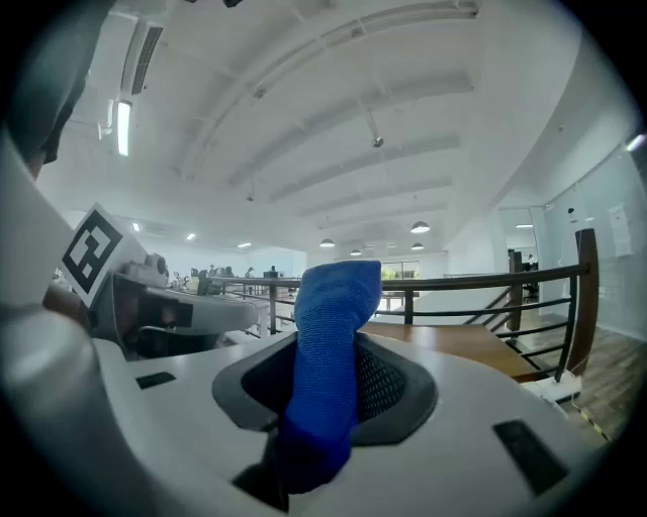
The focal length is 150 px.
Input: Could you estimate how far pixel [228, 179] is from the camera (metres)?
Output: Close to 3.283m.
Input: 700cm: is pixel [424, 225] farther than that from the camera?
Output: No
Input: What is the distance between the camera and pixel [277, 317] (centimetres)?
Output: Depth: 161.0cm.
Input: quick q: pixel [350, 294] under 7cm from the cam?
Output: No
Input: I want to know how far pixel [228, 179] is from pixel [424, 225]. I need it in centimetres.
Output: Looks like 515.3cm.
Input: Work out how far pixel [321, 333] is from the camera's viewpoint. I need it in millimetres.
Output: Looks like 81mm.
